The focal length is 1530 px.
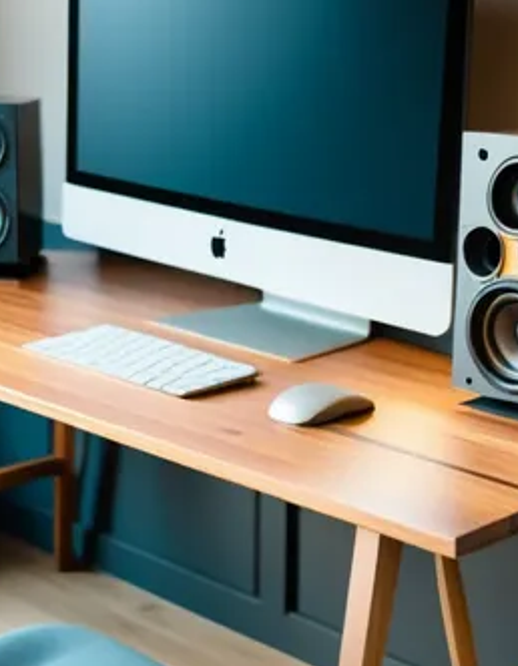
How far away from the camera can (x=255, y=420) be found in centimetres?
172

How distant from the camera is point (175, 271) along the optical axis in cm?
253

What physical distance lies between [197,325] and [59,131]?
82 cm

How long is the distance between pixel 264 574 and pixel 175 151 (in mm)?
815

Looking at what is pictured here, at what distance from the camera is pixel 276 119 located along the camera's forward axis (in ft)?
6.59

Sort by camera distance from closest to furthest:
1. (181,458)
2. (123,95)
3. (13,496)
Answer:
(181,458), (123,95), (13,496)

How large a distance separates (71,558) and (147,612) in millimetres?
260

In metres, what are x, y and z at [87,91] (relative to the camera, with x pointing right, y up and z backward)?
(-0.26, 0.37, -2.32)

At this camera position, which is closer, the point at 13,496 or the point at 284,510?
the point at 284,510

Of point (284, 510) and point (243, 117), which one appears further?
point (284, 510)

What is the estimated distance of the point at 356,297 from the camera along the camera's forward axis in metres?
1.93

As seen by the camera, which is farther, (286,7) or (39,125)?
(39,125)

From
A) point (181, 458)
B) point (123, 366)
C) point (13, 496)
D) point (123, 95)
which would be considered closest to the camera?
point (181, 458)

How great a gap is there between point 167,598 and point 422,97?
1.32m

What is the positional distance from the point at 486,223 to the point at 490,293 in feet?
0.26

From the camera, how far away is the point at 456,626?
1.88 metres

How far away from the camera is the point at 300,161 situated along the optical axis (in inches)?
78.1

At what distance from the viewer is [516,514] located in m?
1.44

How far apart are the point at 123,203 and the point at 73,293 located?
0.17 meters

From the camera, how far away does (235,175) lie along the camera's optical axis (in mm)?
2080

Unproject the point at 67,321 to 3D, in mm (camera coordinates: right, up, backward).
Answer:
(-271, 16, -2148)

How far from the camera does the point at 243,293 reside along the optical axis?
238cm

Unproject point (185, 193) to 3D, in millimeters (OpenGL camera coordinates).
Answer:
(-104, 198, -2163)
